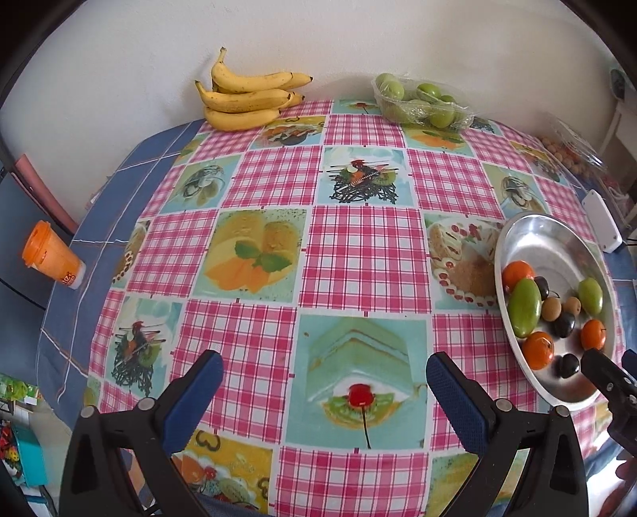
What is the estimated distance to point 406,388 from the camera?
17.4 centimetres

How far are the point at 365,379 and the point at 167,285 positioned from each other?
0.24 meters

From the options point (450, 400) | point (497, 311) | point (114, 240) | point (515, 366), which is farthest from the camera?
point (114, 240)

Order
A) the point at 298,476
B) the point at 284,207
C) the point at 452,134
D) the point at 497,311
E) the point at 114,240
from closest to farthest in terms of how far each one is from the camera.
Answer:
the point at 298,476
the point at 497,311
the point at 284,207
the point at 114,240
the point at 452,134

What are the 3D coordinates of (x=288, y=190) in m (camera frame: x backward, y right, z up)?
(-0.307, -0.038, 0.088)

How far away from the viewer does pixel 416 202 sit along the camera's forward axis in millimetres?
276

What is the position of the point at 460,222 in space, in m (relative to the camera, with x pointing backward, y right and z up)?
(-0.254, 0.168, 0.046)

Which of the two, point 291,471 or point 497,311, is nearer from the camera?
point 291,471

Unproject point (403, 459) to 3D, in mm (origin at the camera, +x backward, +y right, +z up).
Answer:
(-140, 69, -162)

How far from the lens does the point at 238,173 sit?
34.3 centimetres

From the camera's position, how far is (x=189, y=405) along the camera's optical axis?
0.07 metres

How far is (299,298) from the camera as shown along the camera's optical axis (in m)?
0.23

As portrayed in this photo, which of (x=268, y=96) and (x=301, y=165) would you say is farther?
(x=268, y=96)

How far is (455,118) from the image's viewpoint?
0.34m

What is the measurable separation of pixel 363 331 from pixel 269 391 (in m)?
0.10

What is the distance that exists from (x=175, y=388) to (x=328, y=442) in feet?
0.48

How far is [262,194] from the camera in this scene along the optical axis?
1.015 feet

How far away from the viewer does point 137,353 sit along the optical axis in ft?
0.69

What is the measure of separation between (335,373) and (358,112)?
45.2 cm

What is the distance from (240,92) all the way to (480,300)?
1.678 feet

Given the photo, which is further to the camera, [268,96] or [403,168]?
[268,96]

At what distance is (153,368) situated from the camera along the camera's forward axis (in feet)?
0.66

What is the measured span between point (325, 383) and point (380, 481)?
10.2 centimetres
